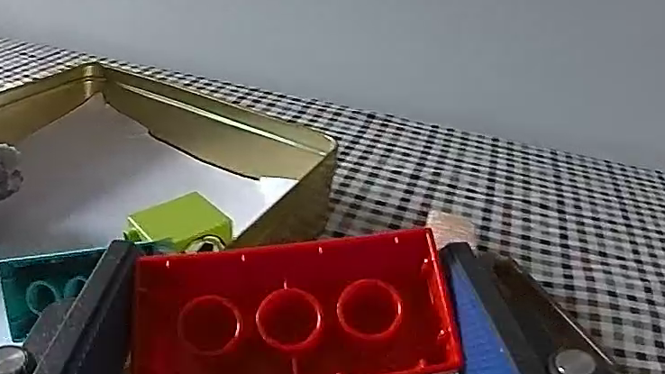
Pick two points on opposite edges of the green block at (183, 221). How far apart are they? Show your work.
Actual size ≈ 4.5 cm
Endpoints: (126, 221), (231, 221)
Apparent size = 231 - 126 = 105 px
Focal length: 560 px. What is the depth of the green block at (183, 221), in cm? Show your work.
Distance from the camera = focal length × actual size / apparent size = 560 × 4.5 / 105 = 24.0 cm
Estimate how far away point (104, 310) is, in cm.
9.0
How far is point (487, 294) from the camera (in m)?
0.092
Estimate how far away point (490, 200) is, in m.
0.344
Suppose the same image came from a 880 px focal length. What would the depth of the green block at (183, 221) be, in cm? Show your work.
Distance from the camera = focal length × actual size / apparent size = 880 × 4.5 / 105 = 37.7 cm
